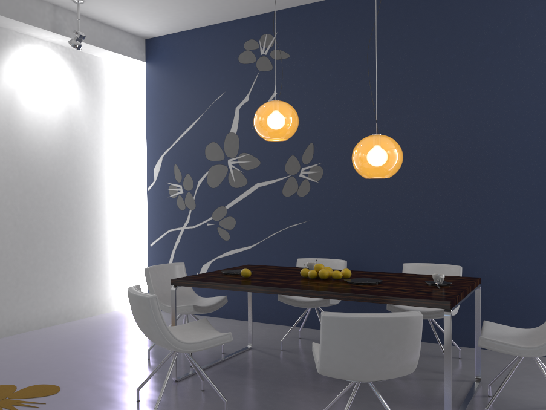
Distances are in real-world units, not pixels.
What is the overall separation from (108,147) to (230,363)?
349cm

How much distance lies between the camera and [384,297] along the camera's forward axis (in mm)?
3257

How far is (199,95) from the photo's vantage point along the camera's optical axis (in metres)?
6.50

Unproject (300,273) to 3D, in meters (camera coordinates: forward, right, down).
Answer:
(4.39, 0.22, 0.56)

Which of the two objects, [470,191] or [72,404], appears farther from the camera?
[470,191]

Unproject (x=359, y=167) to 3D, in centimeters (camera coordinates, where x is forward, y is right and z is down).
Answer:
(379, 61, -26)

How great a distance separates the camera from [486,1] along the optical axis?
4.93 meters

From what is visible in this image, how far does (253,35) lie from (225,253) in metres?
2.53

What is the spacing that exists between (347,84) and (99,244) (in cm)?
354

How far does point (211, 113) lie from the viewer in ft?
21.0

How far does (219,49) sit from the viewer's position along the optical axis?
6357 mm

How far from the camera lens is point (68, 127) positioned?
20.3 feet

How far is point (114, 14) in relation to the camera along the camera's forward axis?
19.7 ft

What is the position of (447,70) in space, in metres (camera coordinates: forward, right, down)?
(5.10, 1.64, -1.27)

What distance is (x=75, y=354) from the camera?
15.8ft

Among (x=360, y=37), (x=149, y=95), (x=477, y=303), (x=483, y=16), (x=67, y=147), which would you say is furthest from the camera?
(x=149, y=95)

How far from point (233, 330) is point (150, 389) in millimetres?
1890

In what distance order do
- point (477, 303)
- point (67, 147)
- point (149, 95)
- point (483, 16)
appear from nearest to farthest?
1. point (477, 303)
2. point (483, 16)
3. point (67, 147)
4. point (149, 95)

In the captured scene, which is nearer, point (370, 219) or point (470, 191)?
point (470, 191)

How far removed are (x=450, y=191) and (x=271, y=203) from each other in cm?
192

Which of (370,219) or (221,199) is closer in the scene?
(370,219)

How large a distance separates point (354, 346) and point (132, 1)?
454cm

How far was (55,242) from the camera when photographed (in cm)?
603
